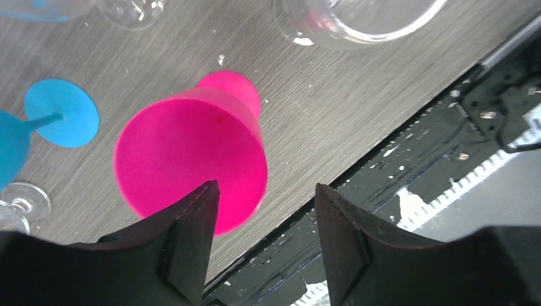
Euclidean distance the spot at pixel (334, 83) to the spot at pixel (350, 226) (centimeters)	23.6
depth margin the spot at pixel (334, 83) over the spot at pixel (174, 270) (centimeters)	21.5
the spot at pixel (35, 197) depth estimate (centimeters)	33.0
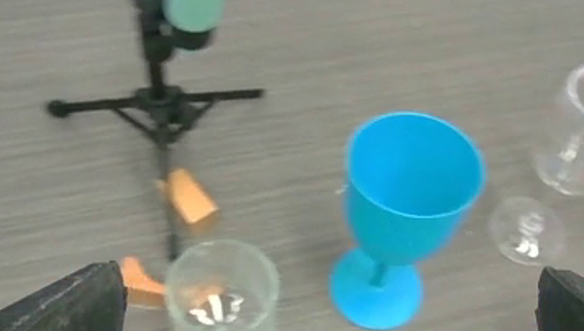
Euclidean distance the spot at pixel (71, 48) to the spot at pixel (158, 202) (centimeters)	19.8
the spot at pixel (499, 108) depth estimate (centimeters)	68.5
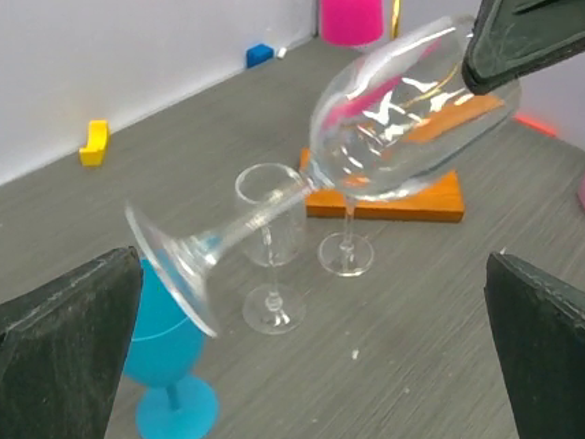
Euclidean distance the spot at pixel (286, 38) to the spot at pixel (138, 196) (centimeters)	49.4
the spot at pixel (349, 240) depth estimate (centimeters)	71.8
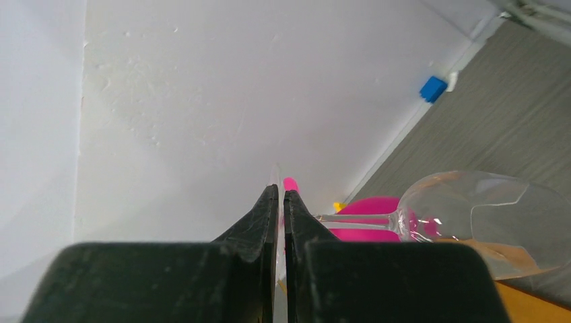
Euclidean distance the spot at pixel (256, 237) to the spot at pixel (42, 260) (centimeters)	84.7
the spot at pixel (96, 35) depth estimate (centimeters)	38.9
